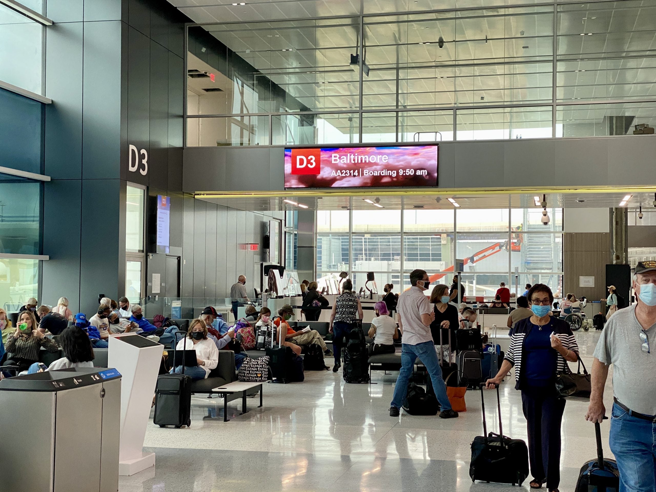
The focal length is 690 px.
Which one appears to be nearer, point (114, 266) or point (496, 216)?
point (114, 266)

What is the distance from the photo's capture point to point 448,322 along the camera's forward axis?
881 centimetres

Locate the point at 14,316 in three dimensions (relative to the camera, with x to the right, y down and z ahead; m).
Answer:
(-5.74, 1.29, 12.67)

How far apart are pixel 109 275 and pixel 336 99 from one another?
6.92 m

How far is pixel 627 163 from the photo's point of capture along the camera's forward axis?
14.6m

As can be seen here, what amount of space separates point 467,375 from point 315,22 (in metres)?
11.9

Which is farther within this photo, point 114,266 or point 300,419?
point 114,266

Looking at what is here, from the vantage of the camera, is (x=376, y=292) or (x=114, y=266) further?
(x=376, y=292)

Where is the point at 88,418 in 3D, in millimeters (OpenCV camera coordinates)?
(-1452, 1045, 4184)

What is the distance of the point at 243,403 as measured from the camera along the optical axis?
8367 mm

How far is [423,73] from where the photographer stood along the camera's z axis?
1681 centimetres

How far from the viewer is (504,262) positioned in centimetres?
2853

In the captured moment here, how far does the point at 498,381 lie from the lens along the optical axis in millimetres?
4906

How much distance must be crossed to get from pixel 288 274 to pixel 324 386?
16088mm

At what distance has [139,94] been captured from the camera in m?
15.0

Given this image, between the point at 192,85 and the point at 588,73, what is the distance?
9.58 metres

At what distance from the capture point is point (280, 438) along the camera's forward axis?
6.97 m

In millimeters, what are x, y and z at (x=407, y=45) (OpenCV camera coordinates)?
(1963, -4954, 17047)

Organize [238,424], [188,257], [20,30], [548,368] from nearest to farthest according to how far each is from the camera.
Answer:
[548,368]
[238,424]
[20,30]
[188,257]

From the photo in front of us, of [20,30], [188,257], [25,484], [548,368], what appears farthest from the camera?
[188,257]

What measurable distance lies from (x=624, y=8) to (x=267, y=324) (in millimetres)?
11218

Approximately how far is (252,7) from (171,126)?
3440 mm

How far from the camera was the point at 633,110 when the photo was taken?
49.4 ft
